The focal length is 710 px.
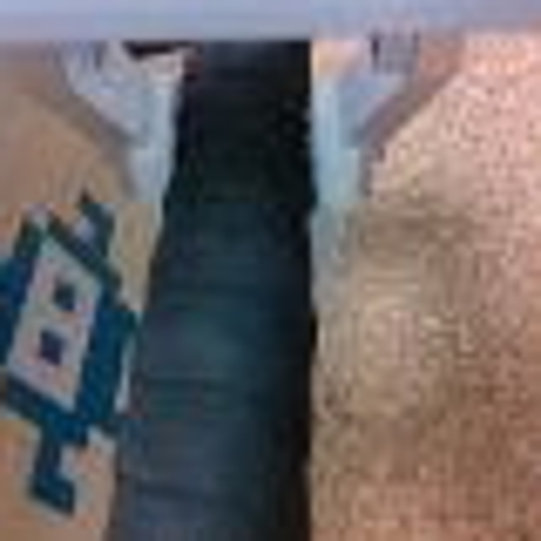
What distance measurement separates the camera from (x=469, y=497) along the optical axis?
0.736 feet

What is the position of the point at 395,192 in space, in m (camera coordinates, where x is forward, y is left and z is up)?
(0.300, -0.053, 0.033)

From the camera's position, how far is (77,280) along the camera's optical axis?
0.589ft

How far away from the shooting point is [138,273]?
0.20 metres

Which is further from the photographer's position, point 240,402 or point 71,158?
point 71,158

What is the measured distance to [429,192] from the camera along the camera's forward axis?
295 millimetres

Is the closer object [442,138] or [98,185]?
[98,185]

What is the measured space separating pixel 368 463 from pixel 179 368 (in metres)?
0.14

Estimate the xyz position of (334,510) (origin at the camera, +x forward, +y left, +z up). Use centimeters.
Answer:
(23.6, -2.1, -8.0)

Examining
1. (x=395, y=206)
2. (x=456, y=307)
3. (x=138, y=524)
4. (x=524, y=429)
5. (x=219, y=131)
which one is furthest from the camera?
(x=395, y=206)

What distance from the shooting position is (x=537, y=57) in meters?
0.31

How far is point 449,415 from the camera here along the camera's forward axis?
0.791 ft

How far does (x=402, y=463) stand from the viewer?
0.24 meters

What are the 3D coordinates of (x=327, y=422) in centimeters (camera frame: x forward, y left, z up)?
(25.4, -2.1, -5.4)

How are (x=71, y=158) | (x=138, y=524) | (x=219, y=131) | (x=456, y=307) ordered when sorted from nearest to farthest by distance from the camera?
(x=138, y=524)
(x=219, y=131)
(x=71, y=158)
(x=456, y=307)

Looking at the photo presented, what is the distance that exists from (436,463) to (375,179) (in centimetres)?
12.6

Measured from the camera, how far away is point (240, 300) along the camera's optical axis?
0.13 meters

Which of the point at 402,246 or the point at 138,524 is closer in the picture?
the point at 138,524

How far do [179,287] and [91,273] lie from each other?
5.7cm

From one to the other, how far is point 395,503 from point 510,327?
0.241 ft

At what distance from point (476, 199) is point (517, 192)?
0.01m

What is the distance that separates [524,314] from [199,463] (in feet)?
0.56

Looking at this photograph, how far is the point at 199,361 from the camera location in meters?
0.12
